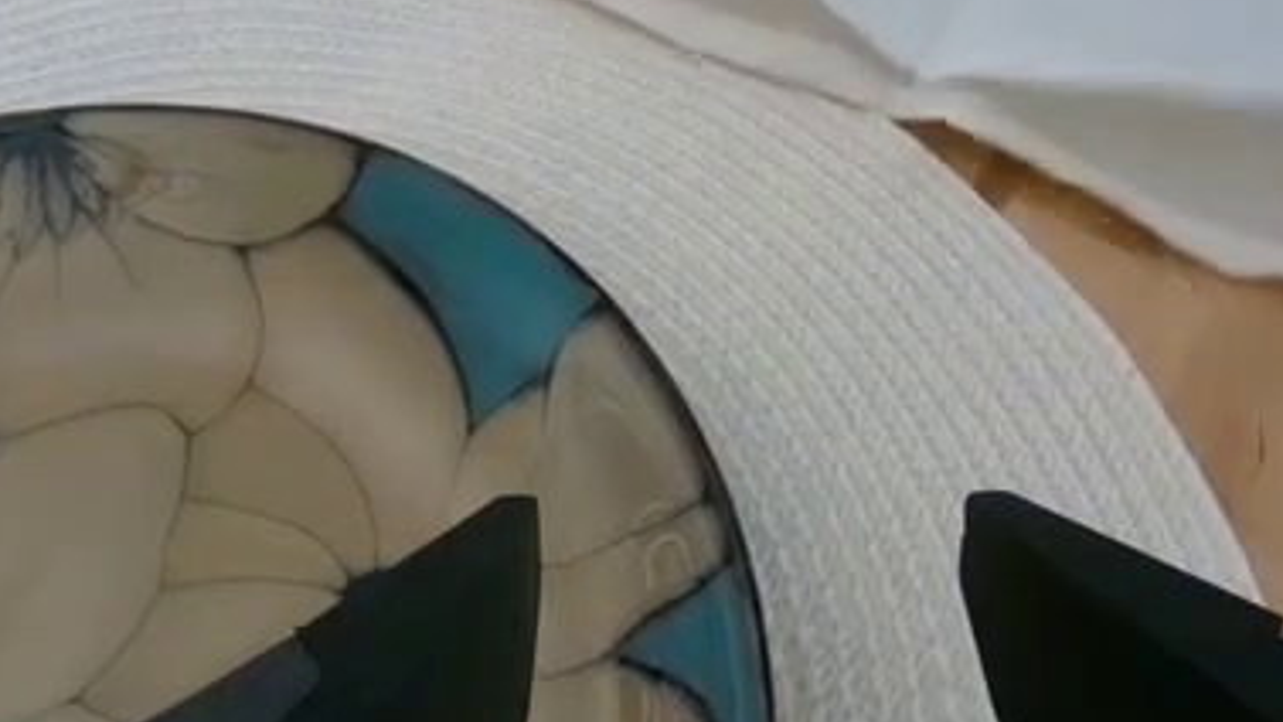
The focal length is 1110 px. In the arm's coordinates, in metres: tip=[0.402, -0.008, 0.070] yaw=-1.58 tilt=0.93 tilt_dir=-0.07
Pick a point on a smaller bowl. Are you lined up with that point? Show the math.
Smaller bowl: pixel (69, 478)
Where the gripper would land if lowered vertically: (711, 673)
Error right in the image ≈ -0.099 m
Error up in the image ≈ 0.034 m
Image right, in the arm's axes = (cos(yaw), sin(yaw)) = (cos(-1.58), sin(-1.58)) = (-0.009, -1.000)
Image up, in the arm's axes = (-sin(yaw), cos(yaw)) = (1.000, -0.009)
Move = error right × image right + error up × image up = -0.099 × (-0.009, -1.000) + 0.034 × (1.000, -0.009) = (0.035, 0.099) m
New position = tip + move = (0.402, -0.008) + (0.035, 0.099) = (0.437, 0.091) m
Length of the move = √(0.035² + 0.099²) = 0.105 m
Lined up (within 0.02 m)? 0.105 ≥ 0.02, so no
